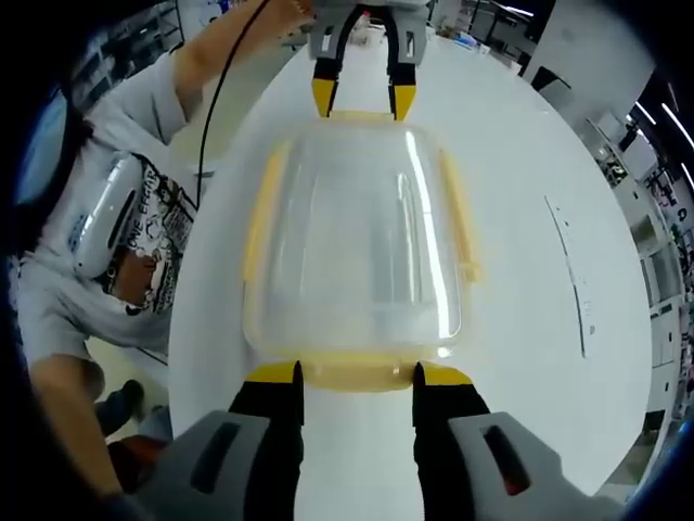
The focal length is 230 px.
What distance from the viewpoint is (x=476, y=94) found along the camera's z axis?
44.6cm

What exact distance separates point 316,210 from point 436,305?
0.500ft

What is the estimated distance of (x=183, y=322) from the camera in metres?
0.190

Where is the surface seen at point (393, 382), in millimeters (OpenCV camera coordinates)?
(18, 65, 113)

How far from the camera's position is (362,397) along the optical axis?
18.2cm

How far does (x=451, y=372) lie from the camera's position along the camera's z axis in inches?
3.49

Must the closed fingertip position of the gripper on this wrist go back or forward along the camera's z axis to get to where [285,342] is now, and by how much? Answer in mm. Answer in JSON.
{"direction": "forward", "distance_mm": 46}

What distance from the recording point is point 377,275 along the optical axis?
0.209 metres

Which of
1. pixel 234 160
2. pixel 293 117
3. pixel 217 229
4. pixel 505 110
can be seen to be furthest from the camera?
pixel 505 110

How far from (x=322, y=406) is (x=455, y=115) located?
1.737 feet

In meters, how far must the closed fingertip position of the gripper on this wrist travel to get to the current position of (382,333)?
0.058

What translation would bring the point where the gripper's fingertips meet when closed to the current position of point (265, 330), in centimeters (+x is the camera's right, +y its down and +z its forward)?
(-9.2, 0.0, 4.8)

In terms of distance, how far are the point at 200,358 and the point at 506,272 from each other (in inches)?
14.25

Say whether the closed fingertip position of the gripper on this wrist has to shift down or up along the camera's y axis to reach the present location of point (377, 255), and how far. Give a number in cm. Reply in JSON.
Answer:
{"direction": "up", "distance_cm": 6.4}

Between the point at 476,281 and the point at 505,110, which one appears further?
the point at 505,110

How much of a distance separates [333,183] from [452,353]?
21.7 cm

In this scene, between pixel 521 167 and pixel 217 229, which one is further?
pixel 521 167

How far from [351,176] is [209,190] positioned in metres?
0.200

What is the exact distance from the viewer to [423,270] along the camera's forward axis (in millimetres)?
211

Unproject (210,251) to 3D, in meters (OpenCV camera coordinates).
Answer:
(-0.172, -0.015, 0.223)

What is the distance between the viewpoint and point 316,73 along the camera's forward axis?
147 millimetres

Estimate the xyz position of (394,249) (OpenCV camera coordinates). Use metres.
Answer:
(0.033, -0.015, 0.221)

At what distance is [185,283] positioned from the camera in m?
0.206

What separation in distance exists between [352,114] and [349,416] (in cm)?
28.5

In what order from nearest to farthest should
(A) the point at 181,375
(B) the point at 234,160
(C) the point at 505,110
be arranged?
(A) the point at 181,375 → (B) the point at 234,160 → (C) the point at 505,110

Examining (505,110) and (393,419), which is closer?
(393,419)

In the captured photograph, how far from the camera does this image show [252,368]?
183 mm
